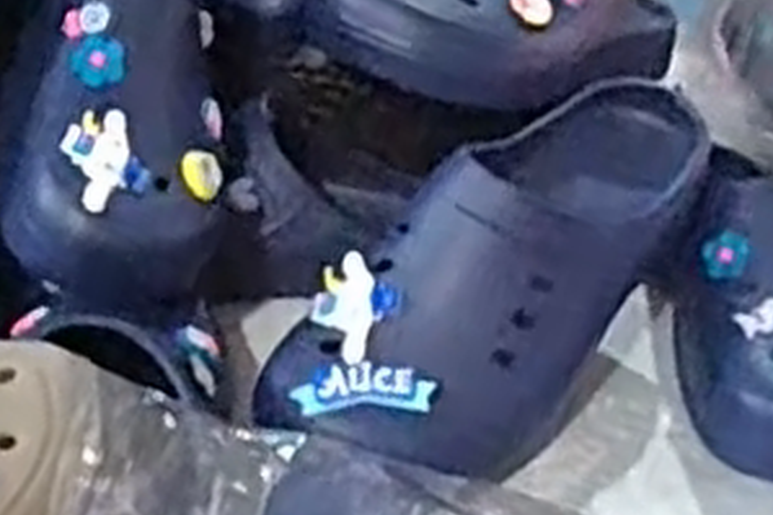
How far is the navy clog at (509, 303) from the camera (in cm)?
75.7
